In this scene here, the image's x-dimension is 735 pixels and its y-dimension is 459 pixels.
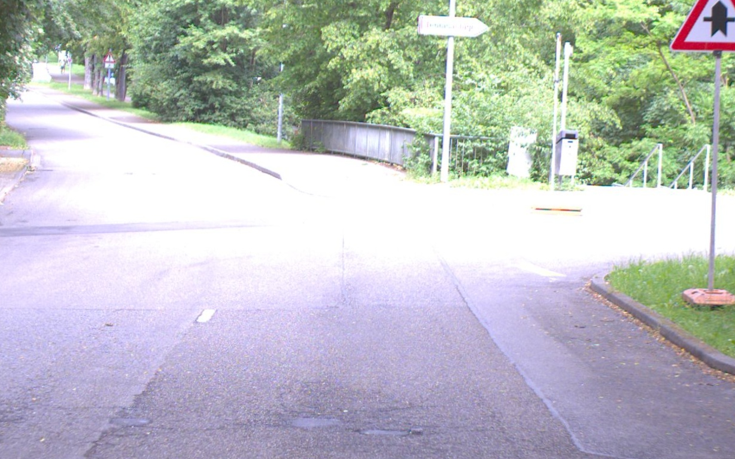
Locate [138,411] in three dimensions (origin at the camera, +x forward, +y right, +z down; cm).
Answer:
(1082, -120, 95)

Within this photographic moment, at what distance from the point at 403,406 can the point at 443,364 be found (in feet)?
6.92

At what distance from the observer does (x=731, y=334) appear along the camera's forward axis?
15.1 metres

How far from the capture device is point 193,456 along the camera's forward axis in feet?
30.7

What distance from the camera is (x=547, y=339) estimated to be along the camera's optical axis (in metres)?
15.2

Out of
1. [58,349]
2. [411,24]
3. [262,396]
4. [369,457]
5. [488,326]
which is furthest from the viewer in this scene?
[411,24]

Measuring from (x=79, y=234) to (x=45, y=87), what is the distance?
22302 mm

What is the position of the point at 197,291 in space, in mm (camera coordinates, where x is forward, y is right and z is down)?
(18547, -1531, 557)

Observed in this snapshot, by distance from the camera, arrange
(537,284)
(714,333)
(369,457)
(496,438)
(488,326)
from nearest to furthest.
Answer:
(369,457), (496,438), (714,333), (488,326), (537,284)

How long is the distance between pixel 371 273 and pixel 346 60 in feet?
116

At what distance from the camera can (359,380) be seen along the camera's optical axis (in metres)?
12.4

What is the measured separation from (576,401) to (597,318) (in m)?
5.54

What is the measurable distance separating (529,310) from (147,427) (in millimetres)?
7830

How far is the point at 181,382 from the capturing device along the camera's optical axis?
40.0 feet

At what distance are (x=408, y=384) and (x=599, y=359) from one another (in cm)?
206

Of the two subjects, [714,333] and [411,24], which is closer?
[714,333]

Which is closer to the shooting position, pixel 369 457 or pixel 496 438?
pixel 369 457

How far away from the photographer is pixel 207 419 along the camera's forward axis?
10.5m

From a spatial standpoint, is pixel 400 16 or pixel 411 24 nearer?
pixel 411 24

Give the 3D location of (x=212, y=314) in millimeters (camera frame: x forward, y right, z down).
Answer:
(16822, -1271, 691)

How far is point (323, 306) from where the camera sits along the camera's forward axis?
17.8m

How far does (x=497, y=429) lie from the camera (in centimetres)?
1057

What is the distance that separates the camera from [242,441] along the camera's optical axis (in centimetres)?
989
